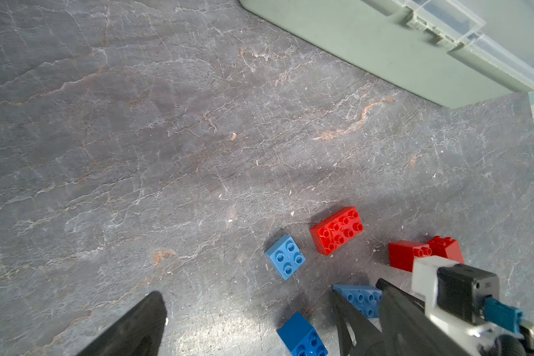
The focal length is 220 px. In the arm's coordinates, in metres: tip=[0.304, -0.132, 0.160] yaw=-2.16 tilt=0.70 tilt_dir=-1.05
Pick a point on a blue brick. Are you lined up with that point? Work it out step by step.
Blue brick: at (298, 335)
Spot straight below the gripper: (222, 254)
Error right in the image ≈ 0.079 m
Error up in the image ≈ -0.078 m
Image right, in the arm's axes = (cos(yaw), sin(yaw)) = (cos(-2.16), sin(-2.16)) = (-0.556, -0.831)
Image up, in the arm's axes = (-sin(yaw), cos(yaw)) = (0.831, -0.556)
Move = error right · image right + error up · image up = 0.079 · (-0.556, -0.831) + (-0.078) · (0.831, -0.556) = (-0.109, -0.022) m
Target = tip + move = (0.304, -0.132) + (-0.109, -0.022) = (0.195, -0.154) m
Length of the move = √((-0.109)² + (-0.022)²) = 0.111 m
Lined up (within 0.02 m)? 0.111 ≥ 0.02, so no
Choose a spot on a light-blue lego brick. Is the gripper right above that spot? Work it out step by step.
Light-blue lego brick: at (363, 296)
Spot straight below the gripper: (222, 254)
Error right in the image ≈ 0.169 m
Error up in the image ≈ -0.053 m
Image right, in the arm's axes = (cos(yaw), sin(yaw)) = (cos(-2.16), sin(-2.16)) = (-0.556, -0.831)
Image up, in the arm's axes = (-sin(yaw), cos(yaw)) = (0.831, -0.556)
Move = error right · image right + error up · image up = 0.169 · (-0.556, -0.831) + (-0.053) · (0.831, -0.556) = (-0.138, -0.111) m
Target = tip + move = (0.304, -0.132) + (-0.138, -0.111) = (0.166, -0.243) m
Length of the move = √((-0.138)² + (-0.111)²) = 0.177 m
Lined up (within 0.02 m)? 0.177 ≥ 0.02, so no
